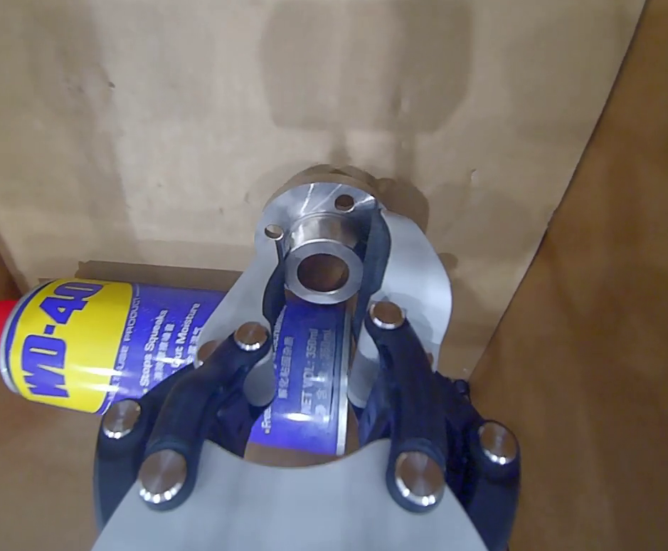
Question: I'd like the distance from the camera to the metal flanged bushing at (318, 267).
a) 6.8 cm
b) 13.0 cm
Answer: b) 13.0 cm

Question: What's the 3D distance the metal flanged bushing at (318, 267) to the spot at pixel (425, 130)?
a) 6.5 cm
b) 3.4 cm
Answer: a) 6.5 cm

Question: So how far away from us is the spot at pixel (395, 38) in this picture?
a) 21.4 cm
b) 5.3 cm
c) 10.6 cm
d) 43.2 cm
Answer: c) 10.6 cm

Question: What is the direct line distance between the spot at pixel (395, 38) and the spot at pixel (141, 374)?
a) 9.4 cm
b) 15.6 cm
Answer: b) 15.6 cm

Question: So how far is the spot at pixel (151, 47) from the spot at pixel (233, 294)?
a) 2.4 cm
b) 4.8 cm
c) 9.8 cm
Answer: c) 9.8 cm

Question: Need depth of the spot at pixel (151, 47) from the camera.
a) 24.1 cm
b) 2.4 cm
c) 5.1 cm
d) 11.1 cm
Answer: d) 11.1 cm

Question: What distance is the spot at pixel (203, 15) from the camera at?
a) 5.2 cm
b) 10.5 cm
Answer: b) 10.5 cm

